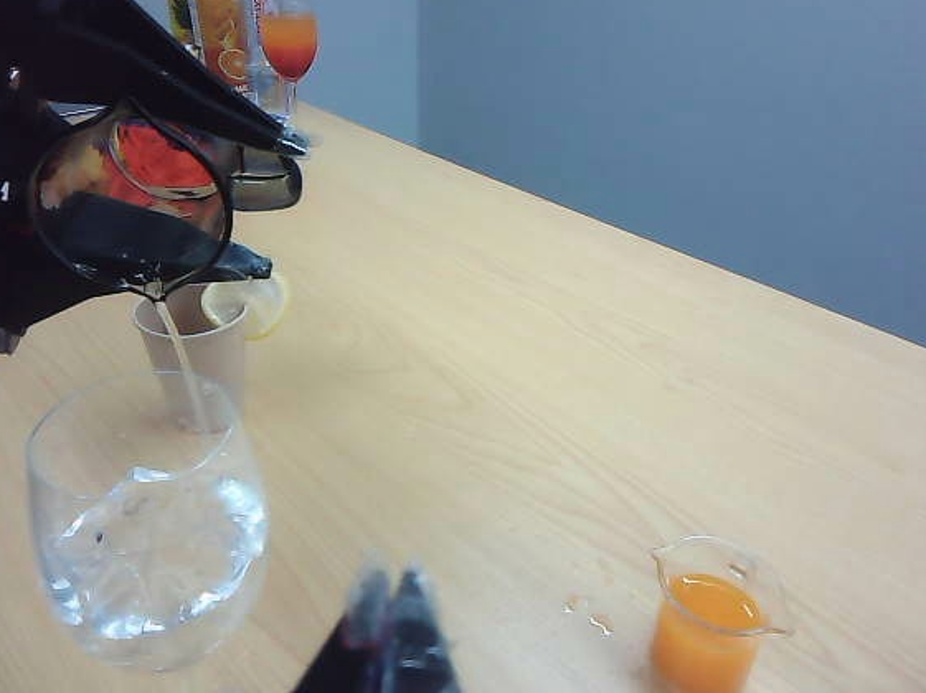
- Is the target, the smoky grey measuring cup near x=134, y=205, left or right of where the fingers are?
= left
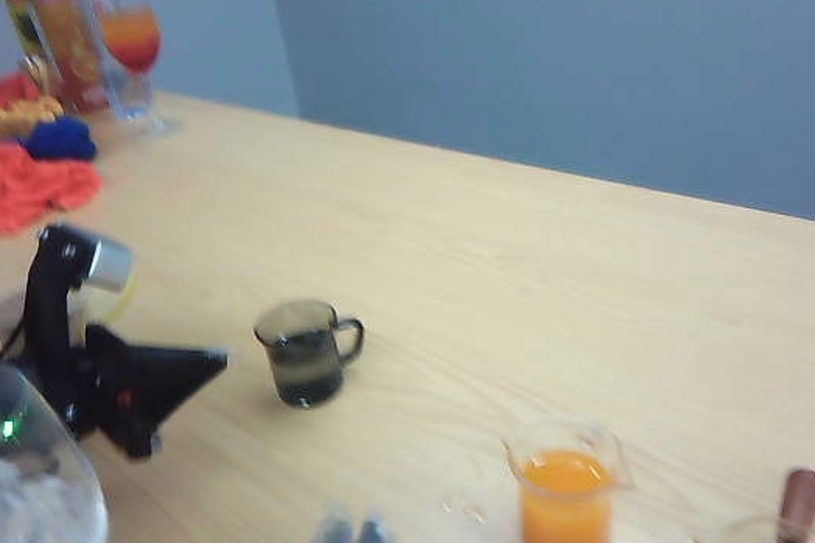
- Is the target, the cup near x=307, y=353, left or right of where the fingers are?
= left
